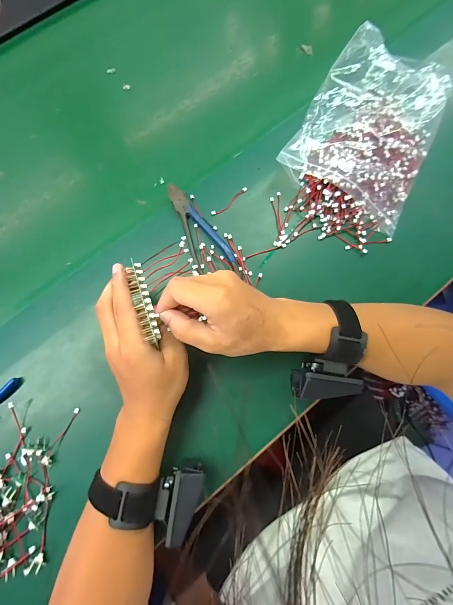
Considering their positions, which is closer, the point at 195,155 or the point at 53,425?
the point at 53,425

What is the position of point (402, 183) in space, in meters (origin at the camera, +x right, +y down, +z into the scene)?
(0.217, -0.147, 0.363)

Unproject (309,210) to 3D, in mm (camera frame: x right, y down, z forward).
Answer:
(105, -116, 371)

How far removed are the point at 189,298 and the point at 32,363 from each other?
0.232 meters

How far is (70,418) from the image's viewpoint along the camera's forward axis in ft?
1.070

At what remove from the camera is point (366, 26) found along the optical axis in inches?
14.98

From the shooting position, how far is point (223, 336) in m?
0.251

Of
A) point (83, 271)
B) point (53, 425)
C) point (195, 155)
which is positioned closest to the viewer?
point (53, 425)

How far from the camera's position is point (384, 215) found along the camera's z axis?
36.4cm

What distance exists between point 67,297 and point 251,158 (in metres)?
0.295

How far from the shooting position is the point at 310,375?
28.5cm

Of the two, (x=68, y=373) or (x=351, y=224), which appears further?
(x=351, y=224)

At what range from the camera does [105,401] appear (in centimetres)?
33.6

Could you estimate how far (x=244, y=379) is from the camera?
0.342 meters

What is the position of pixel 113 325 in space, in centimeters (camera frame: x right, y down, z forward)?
(-10.1, 2.0, 26.5)

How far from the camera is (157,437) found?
27.3 centimetres

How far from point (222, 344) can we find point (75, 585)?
0.226m

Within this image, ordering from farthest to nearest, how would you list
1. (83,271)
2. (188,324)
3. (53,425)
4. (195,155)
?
(195,155)
(83,271)
(53,425)
(188,324)

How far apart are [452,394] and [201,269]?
0.297 meters

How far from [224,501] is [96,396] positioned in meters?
0.284

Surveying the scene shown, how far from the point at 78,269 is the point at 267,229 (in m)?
0.241

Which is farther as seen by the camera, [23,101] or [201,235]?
[23,101]

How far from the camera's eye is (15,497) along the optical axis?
12.09 inches
